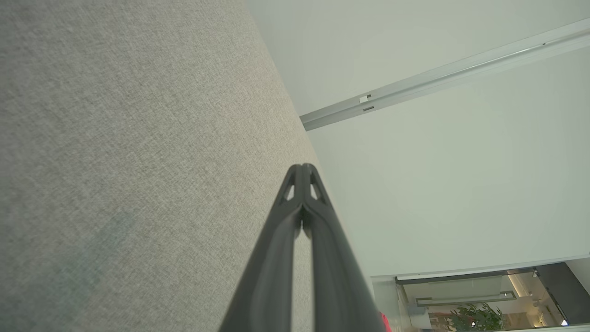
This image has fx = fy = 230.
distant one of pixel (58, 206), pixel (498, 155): Pixel (498, 155).
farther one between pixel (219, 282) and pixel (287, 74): Pixel (287, 74).
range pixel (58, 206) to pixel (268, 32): 690 millimeters.
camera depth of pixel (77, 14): 125 millimeters.
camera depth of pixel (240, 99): 257 millimeters.
